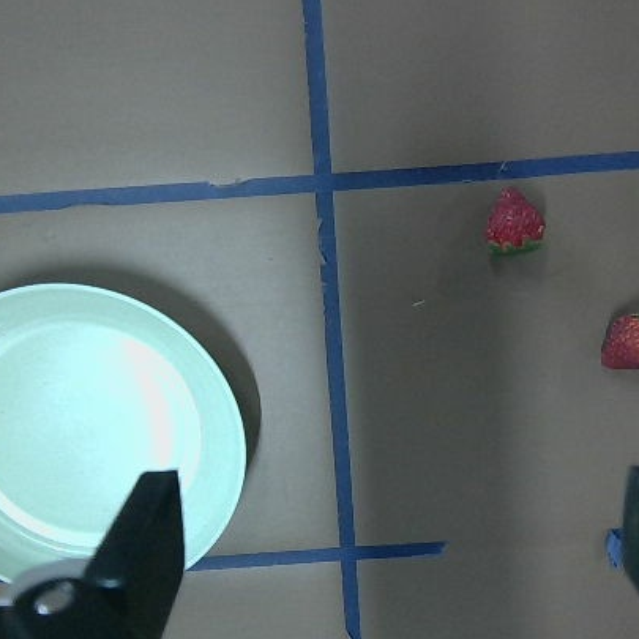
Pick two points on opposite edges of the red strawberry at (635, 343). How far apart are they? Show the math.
Real span ≈ 3.0 cm
Edges: (635, 314), (635, 368)
Apparent span = 368 - 314 = 54 px
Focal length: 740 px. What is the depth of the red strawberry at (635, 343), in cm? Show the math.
Distance from the camera = focal length × real span / apparent span = 740 × 3.0 / 54 = 41.1 cm
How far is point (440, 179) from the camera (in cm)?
40.8
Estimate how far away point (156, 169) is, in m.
0.404
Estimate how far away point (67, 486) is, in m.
0.447
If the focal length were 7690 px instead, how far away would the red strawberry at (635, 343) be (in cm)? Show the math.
Distance from the camera = focal length × real span / apparent span = 7690 × 3.0 / 54 = 427.2 cm
